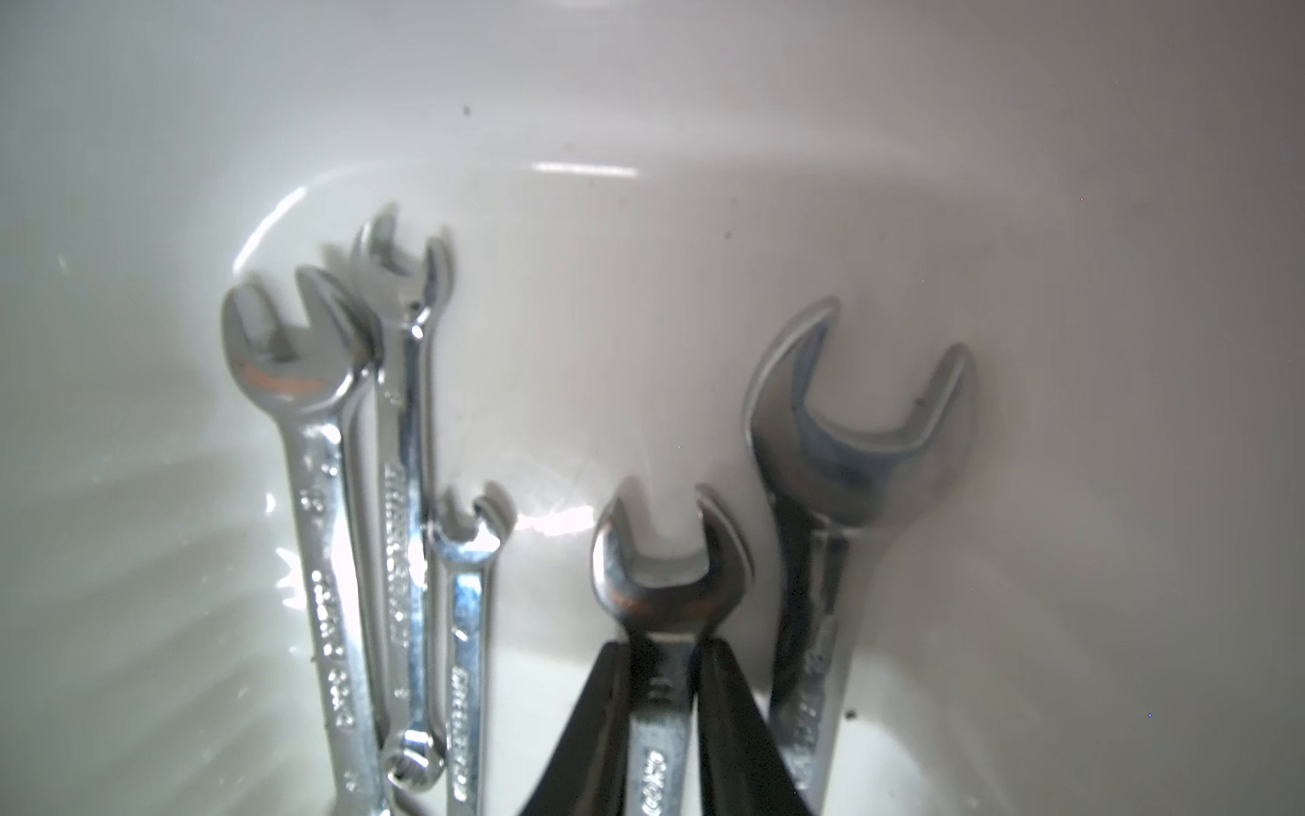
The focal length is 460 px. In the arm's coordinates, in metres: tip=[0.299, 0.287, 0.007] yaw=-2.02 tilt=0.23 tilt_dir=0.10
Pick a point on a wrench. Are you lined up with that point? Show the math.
Wrench: at (667, 566)
Going straight down, the gripper lands at: (656, 667)
Error right in the picture ≈ 0.003 m
Error up in the picture ≈ 0.025 m
Picture right, in the arm's axes = (cos(yaw), sin(yaw)) = (cos(-2.02), sin(-2.02)) = (-0.434, -0.901)
Picture up, in the arm's axes = (-sin(yaw), cos(yaw)) = (0.901, -0.434)
Move = error right × picture right + error up × picture up = 0.003 × (-0.434, -0.901) + 0.025 × (0.901, -0.434) = (0.021, -0.014) m
Target = tip + move = (0.299, 0.287) + (0.021, -0.014) = (0.320, 0.273) m
Distance to move = √(0.021² + (-0.014)²) = 0.025 m
Lined up (within 0.02 m)? 0.025 ≥ 0.02, so no
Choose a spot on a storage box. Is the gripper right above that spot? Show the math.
Storage box: at (705, 107)
Going straight down, the gripper lands at: (656, 667)
Error right in the picture ≈ 0.006 m
Error up in the picture ≈ 0.095 m
Picture right, in the arm's axes = (cos(yaw), sin(yaw)) = (cos(-2.02), sin(-2.02)) = (-0.434, -0.901)
Picture up, in the arm's axes = (-sin(yaw), cos(yaw)) = (0.901, -0.434)
Move = error right × picture right + error up × picture up = 0.006 × (-0.434, -0.901) + 0.095 × (0.901, -0.434) = (0.083, -0.047) m
Target = tip + move = (0.299, 0.287) + (0.083, -0.047) = (0.382, 0.240) m
Distance to move = √(0.083² + (-0.047)²) = 0.095 m
Lined up (within 0.02 m)? 0.095 ≥ 0.02, so no
